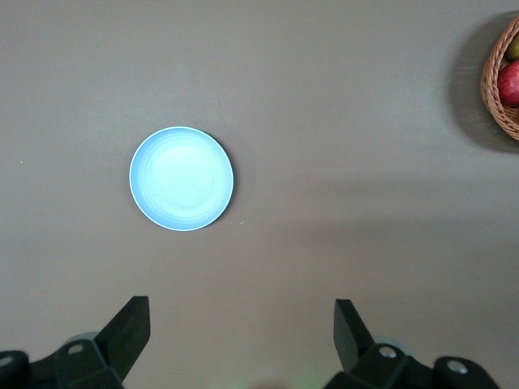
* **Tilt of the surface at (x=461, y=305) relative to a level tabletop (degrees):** 0°
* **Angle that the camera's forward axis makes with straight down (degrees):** 8°
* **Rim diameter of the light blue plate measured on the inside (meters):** 0.19 m
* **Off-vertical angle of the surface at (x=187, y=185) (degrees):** 89°
